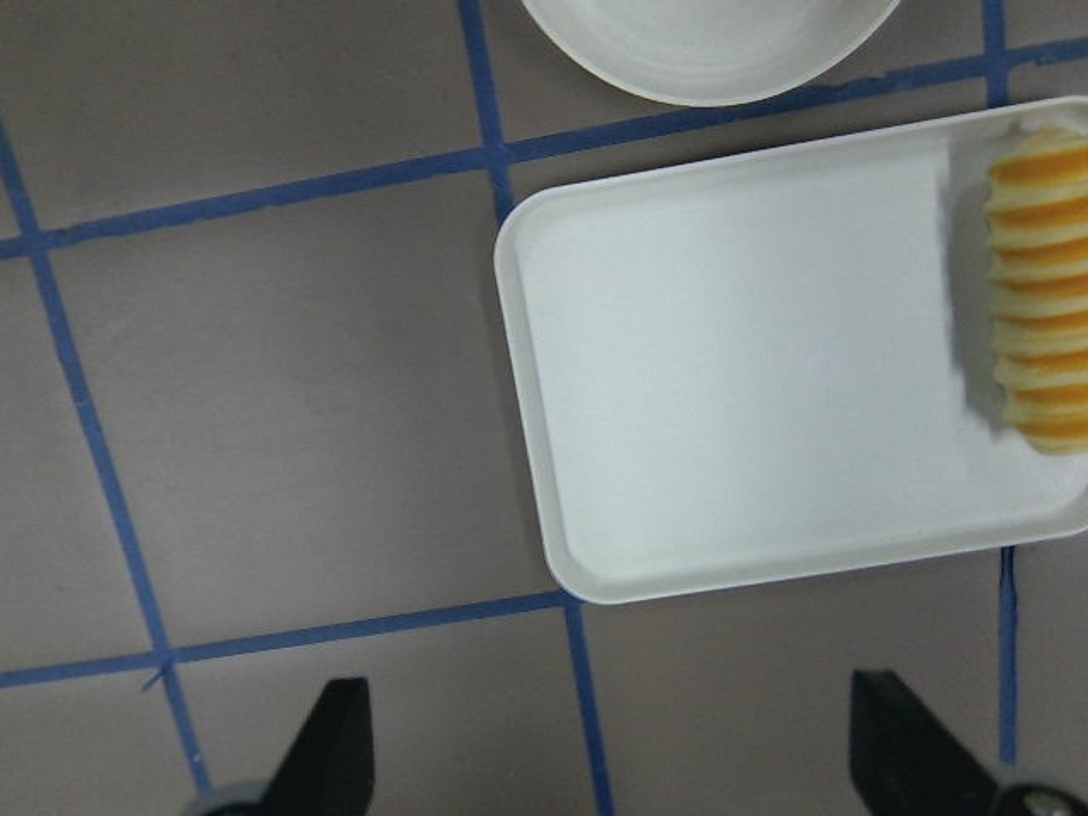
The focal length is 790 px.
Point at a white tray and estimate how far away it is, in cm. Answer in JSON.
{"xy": [731, 376], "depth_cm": 41.0}
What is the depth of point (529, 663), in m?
0.457
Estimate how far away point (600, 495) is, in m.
0.428
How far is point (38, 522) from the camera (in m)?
0.439
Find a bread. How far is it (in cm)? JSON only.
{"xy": [1036, 289], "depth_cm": 36.2}
